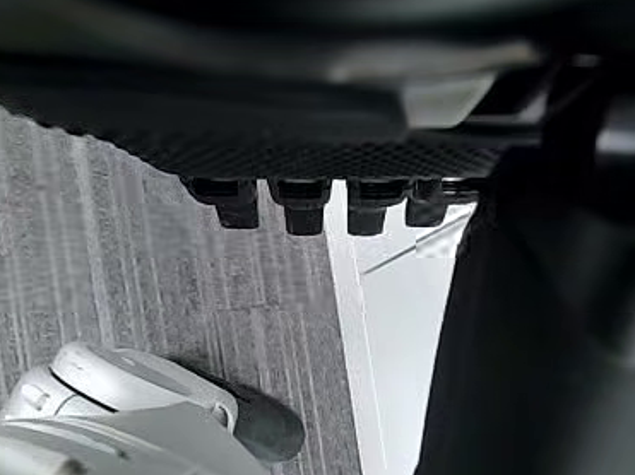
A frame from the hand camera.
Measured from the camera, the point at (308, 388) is 61.7 cm away.
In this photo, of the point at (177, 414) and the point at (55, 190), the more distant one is the point at (55, 190).
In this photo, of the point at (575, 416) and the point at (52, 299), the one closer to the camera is the point at (575, 416).
